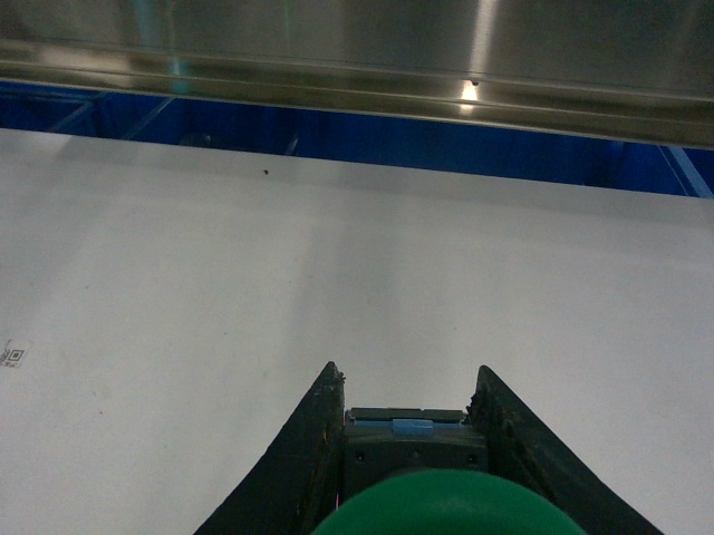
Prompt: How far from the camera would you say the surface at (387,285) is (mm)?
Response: roughly 335 mm

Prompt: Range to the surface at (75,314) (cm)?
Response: roughly 31.6 cm

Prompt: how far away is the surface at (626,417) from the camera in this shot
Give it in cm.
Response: roughly 28.0 cm

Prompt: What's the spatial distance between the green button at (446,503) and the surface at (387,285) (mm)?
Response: roughly 278 mm

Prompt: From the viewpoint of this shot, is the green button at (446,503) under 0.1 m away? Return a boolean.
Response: true

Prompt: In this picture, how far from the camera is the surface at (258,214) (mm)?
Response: roughly 377 mm

